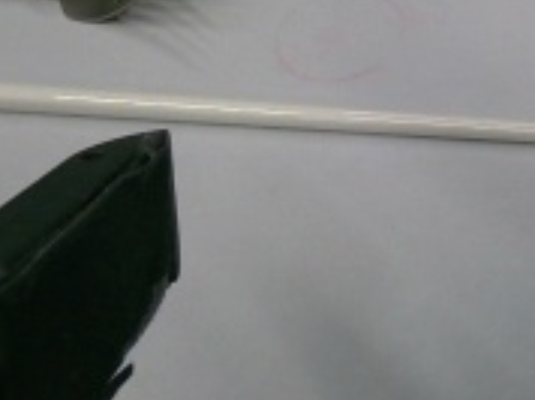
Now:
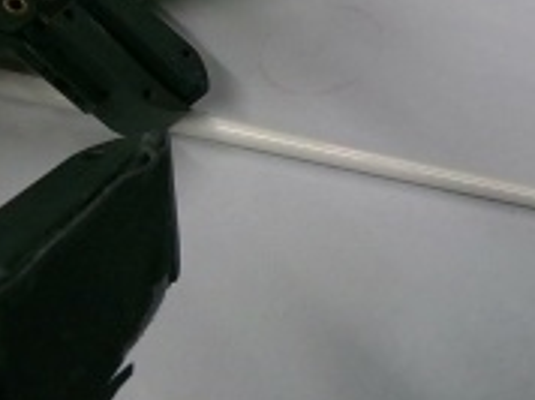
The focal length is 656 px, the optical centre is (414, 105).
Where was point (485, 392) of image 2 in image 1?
[513, 396]
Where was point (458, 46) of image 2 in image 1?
[481, 32]
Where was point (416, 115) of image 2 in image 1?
[437, 104]
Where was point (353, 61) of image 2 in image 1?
[371, 47]
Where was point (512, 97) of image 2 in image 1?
out of view
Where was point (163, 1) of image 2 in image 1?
out of view
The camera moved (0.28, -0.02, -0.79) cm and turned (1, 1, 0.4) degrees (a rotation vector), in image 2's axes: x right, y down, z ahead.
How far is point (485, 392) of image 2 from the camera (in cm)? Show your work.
Match in image 1: (513, 396)
Lens distortion: small
With the camera's turn undone = (513, 396) rotated by (-1, -1, -0.4) degrees = (504, 408)
Disparity in x = 504 − 485 = 19 px
Pixels from centre = 504 − 414 = 90 px
Depth = (focal length × move right − pixels from centre × move ahead) / disparity = (656 × 0.28 − 90 × (-0.79)) / 19 = (183.68 − (-71.1)) / 19 = 254.78 / 19 = 13.4 cm
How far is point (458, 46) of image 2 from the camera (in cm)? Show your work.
Match in image 1: (481, 32)
Lens distortion: small
With the camera's turn undone = (481, 32) rotated by (-1, -1, -0.4) degrees = (469, 43)
Disparity in x = 469 − 458 = 11 px
Pixels from centre = 469 − 414 = 55 px
Depth = (focal length × move right − pixels from centre × move ahead) / disparity = (656 × 0.28 − 55 × (-0.79)) / 11 = (183.68 − (-43.45)) / 11 = 227.13 / 11 = 20.6 cm
